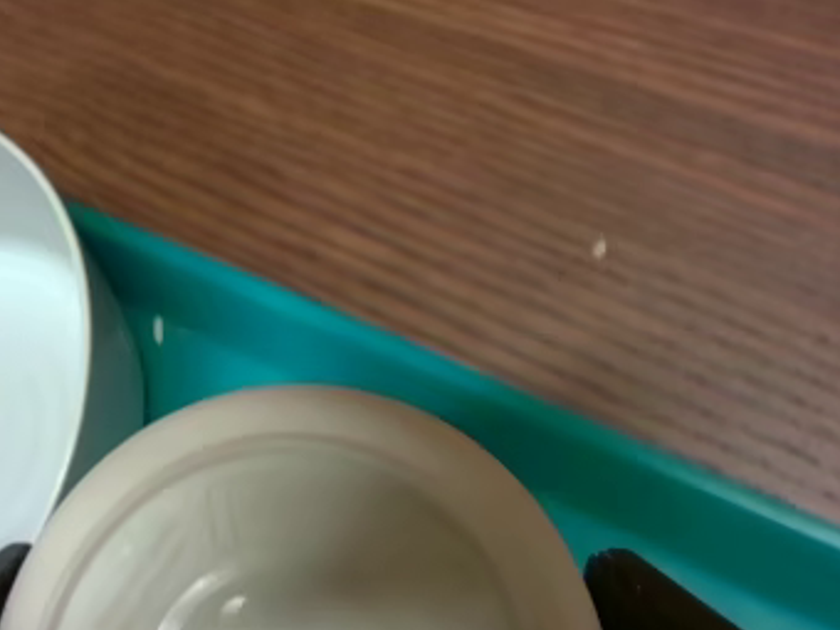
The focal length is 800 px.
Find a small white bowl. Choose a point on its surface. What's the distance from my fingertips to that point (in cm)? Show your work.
Where the fingertips would meet: at (312, 592), depth ~ 9.5 cm
Small white bowl: at (297, 584), depth ~ 7.3 cm
Forward = object depth - fingertip depth = 7.3 - 9.5 = -2.2 cm
Right of the fingertips ~ -0.1 cm
Down from the fingertips ~ -0.9 cm
Straight-line distance = sqrt(forward**2 + right**2 + down**2) = sqrt((-2.2)**2 + (-0.1)**2 + (-0.9)**2) = 2.4 cm
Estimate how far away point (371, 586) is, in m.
0.07
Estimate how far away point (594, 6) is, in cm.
18.6
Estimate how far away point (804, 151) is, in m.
0.16
